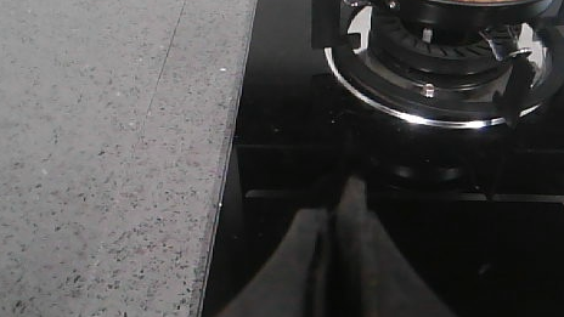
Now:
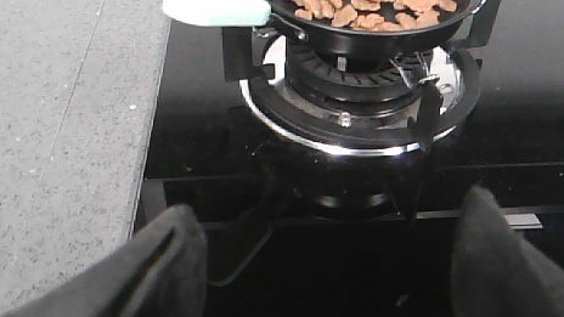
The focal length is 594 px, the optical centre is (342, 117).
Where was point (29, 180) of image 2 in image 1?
[129, 132]
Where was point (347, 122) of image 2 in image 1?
[431, 93]
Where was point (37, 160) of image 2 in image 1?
[135, 114]
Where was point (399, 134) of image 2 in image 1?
[483, 107]
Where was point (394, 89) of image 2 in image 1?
[480, 62]
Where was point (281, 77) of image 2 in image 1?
[365, 46]
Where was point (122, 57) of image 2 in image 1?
[212, 22]
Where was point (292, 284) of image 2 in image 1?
hidden
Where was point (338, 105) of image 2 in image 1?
[422, 76]
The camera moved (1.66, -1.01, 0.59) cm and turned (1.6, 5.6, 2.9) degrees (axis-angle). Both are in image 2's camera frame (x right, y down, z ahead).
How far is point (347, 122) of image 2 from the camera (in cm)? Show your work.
In image 1: (431, 93)
Lens distortion: small
With the camera's turn undone = (431, 93) rotated by (-1.6, -5.6, -2.9) degrees = (371, 107)
Disparity in x = 371 − 347 = 24 px
Pixels from centre = 371 − 342 = 29 px
Depth = (focal length × move right − pixels from centre × move ahead) ÷ disparity = (594 × 1.66 − 29 × 0.59) ÷ 24 = (986.04 − 17.11) ÷ 24 = 968.93 ÷ 24 = 40.4 cm
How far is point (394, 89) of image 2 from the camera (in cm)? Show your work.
In image 1: (480, 62)
Lens distortion: small
With the camera's turn undone = (480, 62) rotated by (-1.6, -5.6, -2.9) degrees = (417, 74)
Disparity in x = 417 − 394 = 23 px
Pixels from centre = 417 − 342 = 75 px
Depth = (focal length × move right − pixels from centre × move ahead) ÷ disparity = (594 × 1.66 − 75 × 0.59) ÷ 23 = (986.04 − 44.25) ÷ 23 = 941.79 ÷ 23 = 40.9 cm
